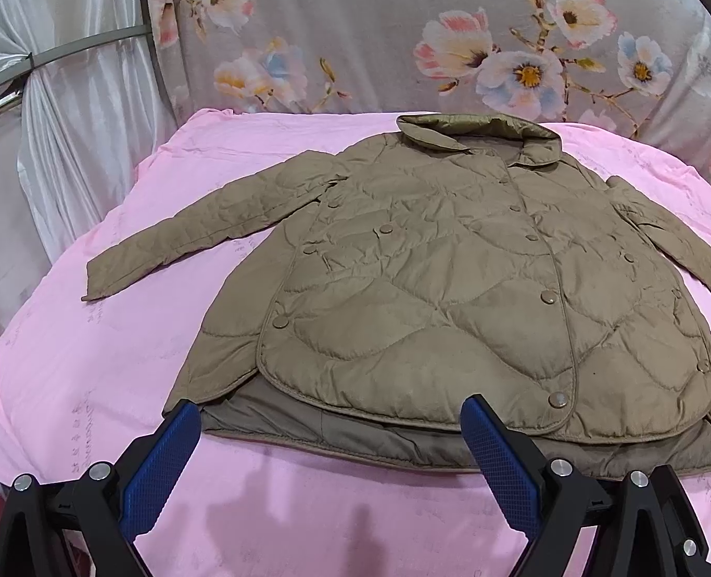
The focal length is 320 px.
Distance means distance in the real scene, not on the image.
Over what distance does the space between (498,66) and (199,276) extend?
0.728 metres

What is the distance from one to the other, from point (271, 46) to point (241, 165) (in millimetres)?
362

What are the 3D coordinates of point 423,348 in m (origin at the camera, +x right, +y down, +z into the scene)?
(0.043, 0.037, 0.199)

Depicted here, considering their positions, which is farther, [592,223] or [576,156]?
[576,156]

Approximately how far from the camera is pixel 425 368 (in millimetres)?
185

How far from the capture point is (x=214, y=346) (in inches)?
9.47

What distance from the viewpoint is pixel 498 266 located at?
0.247m

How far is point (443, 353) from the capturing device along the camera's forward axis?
0.194m

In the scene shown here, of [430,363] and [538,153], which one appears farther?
[538,153]

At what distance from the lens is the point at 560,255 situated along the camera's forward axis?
249mm

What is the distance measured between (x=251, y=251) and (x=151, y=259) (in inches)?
5.87

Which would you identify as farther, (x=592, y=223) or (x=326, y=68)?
(x=326, y=68)

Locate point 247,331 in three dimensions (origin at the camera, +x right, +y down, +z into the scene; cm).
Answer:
(-8.7, 3.5, 24.9)

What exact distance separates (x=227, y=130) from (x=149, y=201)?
10.86 inches

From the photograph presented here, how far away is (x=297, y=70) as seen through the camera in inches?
26.15

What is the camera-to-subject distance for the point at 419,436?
0.163 metres

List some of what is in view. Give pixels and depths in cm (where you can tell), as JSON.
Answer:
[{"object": "white curtain", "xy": [71, 119]}, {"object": "pink sheet", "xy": [71, 369], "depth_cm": 25.0}, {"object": "brown puffy jacket", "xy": [441, 286], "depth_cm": 24.2}]

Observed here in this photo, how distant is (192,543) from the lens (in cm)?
13.7
